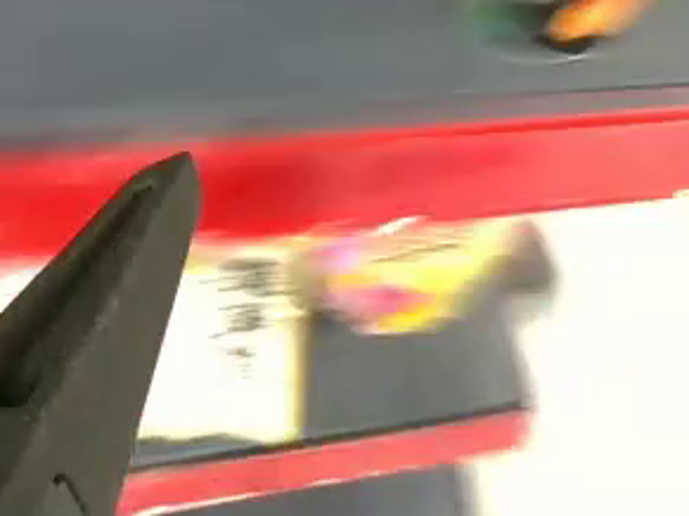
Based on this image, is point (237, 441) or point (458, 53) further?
point (237, 441)

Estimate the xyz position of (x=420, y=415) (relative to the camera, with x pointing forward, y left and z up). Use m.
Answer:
(0.643, -0.065, -0.129)

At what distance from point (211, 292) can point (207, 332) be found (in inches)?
1.40

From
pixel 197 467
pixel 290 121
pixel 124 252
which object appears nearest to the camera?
pixel 124 252

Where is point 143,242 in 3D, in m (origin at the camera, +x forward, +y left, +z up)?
(0.109, 0.027, 0.002)

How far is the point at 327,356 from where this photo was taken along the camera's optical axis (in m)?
0.67

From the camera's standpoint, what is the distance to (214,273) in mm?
671

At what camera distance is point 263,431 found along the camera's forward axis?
61.9cm

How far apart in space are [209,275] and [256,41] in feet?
1.36

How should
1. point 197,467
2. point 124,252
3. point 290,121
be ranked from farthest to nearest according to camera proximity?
1. point 197,467
2. point 290,121
3. point 124,252

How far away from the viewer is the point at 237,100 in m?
0.26

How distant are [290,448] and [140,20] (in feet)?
1.38

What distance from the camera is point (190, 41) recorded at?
27.2 centimetres

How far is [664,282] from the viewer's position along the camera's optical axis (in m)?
1.25

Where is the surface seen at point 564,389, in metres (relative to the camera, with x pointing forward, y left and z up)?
(1.203, -0.348, -0.207)

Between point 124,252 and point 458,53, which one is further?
point 458,53

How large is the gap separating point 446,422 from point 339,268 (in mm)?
164

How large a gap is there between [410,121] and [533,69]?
52 millimetres

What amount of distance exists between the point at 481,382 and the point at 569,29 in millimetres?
440

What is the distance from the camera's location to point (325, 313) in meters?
0.68

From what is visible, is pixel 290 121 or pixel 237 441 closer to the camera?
pixel 290 121

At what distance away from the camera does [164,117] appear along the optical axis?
0.25 m

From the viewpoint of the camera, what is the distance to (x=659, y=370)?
120.8 cm
